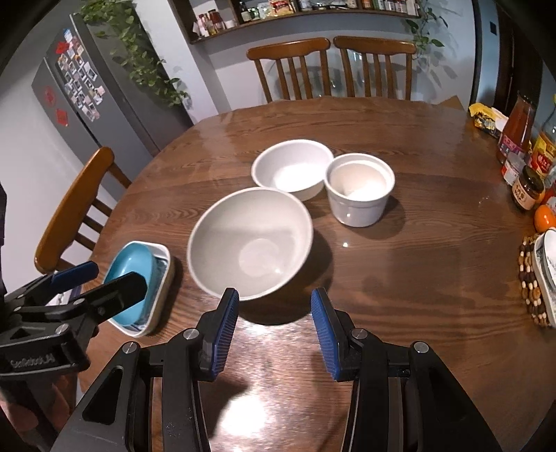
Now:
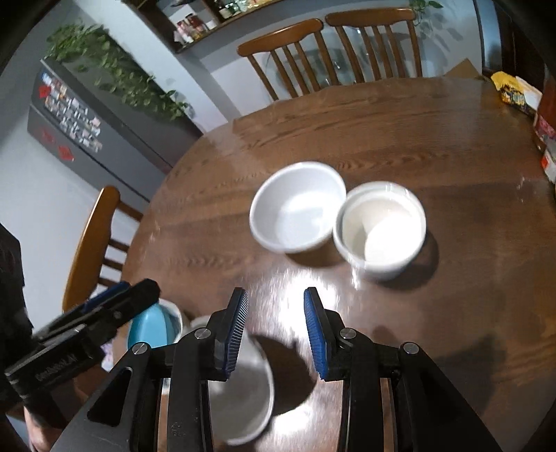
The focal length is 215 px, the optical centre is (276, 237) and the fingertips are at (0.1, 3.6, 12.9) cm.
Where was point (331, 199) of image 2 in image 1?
[321, 167]
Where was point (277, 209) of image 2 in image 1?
[275, 170]
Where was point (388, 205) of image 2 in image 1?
[368, 170]
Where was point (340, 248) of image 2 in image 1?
[327, 188]
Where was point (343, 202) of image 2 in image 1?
[333, 160]
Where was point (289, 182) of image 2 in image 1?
[288, 152]
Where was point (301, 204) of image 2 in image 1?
[293, 170]
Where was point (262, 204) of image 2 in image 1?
[263, 163]
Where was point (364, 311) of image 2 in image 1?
[340, 252]
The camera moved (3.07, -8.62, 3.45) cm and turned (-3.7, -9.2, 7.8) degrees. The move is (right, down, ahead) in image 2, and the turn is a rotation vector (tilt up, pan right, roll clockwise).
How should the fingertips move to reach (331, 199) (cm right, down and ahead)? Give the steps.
Match in image 1: (321, 167)
Lens distortion: small
Without the rotation = (321, 167) rotated by (3.7, 9.2, -7.8) degrees = (348, 139)
Parallax in y = 139 − 199 = -60 px
Pixels from centre = 139 − 237 = -98 px
Depth = (focal length × move down − pixels from centre × move ahead) ÷ parallax = (215 × (-8.62) − (-98) × 3.45) ÷ (-60) = (-1853.3 − (-338.1)) ÷ (-60) = -1515.2 ÷ (-60) = 25.3 cm
Right of the camera ≈ 6.8 cm
Down from the camera ≈ -4.7 cm
Offset = (right, down, depth) − fingertips = (6.8, -4.7, 25.3) − (0.1, 3.6, 12.9) = (6.7, -8.3, 12.4) cm
Between the fingers? no
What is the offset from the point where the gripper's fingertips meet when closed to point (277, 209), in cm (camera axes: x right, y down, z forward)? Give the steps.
Match in image 1: (275, 170)
Lens distortion: small
Without the rotation = (275, 170) rotated by (3.7, 9.2, -7.8) degrees = (300, 152)
Parallax in y = 152 − 209 = -57 px
Pixels from centre = 152 − 237 = -85 px
Depth = (focal length × move down − pixels from centre × move ahead) ÷ parallax = (215 × (-8.62) − (-85) × 3.45) ÷ (-57) = (-1853.3 − (-293.25)) ÷ (-57) = -1560.05 ÷ (-57) = 27.4 cm
Right of the camera = (x − centre x) × depth ÷ focal length = (277 − 276) × 27.4 ÷ 215 = 0.1 cm
Down from the camera = (y − centre y) × depth ÷ focal length = (209 − 237) × 27.4 ÷ 215 = -3.6 cm
Offset = (right, down, depth) − fingertips = (0.1, -3.6, 27.4) − (0.1, 3.6, 12.9) = (0.0, -7.2, 14.5) cm
Between the fingers? no
